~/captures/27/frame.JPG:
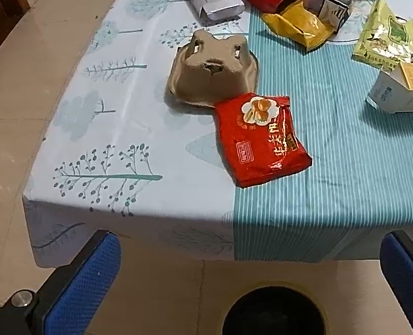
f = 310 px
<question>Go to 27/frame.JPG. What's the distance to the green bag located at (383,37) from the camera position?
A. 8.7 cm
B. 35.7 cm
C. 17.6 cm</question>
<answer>B</answer>
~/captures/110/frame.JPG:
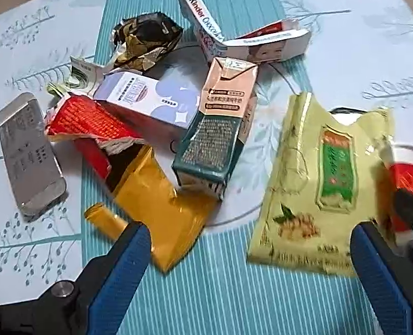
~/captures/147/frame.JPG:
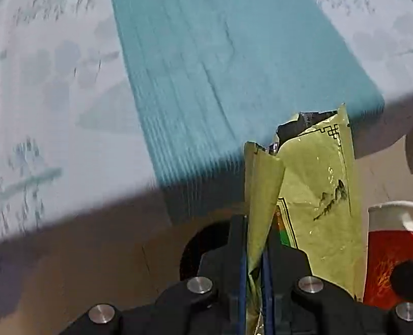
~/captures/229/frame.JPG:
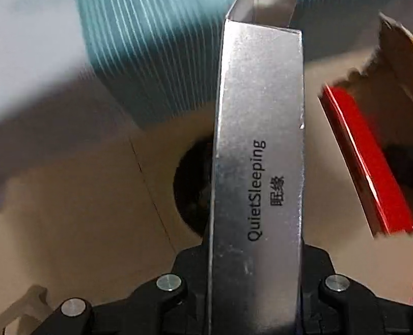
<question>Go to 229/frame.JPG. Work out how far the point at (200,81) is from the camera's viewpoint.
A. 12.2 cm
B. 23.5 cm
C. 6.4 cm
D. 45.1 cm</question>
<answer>B</answer>
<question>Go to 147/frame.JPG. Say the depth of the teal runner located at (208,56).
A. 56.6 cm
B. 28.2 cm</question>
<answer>B</answer>
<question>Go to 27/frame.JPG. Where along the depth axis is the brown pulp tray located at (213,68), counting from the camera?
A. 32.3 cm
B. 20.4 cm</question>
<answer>A</answer>
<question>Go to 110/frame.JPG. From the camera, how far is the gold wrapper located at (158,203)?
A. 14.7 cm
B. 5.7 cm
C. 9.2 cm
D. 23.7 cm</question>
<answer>D</answer>
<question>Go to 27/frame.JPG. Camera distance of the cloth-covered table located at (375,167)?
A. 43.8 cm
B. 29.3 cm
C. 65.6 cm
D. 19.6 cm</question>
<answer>B</answer>
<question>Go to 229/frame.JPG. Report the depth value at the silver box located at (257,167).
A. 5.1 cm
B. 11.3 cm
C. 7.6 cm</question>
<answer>C</answer>
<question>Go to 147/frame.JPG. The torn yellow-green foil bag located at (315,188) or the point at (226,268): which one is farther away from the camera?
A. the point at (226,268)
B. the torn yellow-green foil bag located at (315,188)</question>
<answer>B</answer>
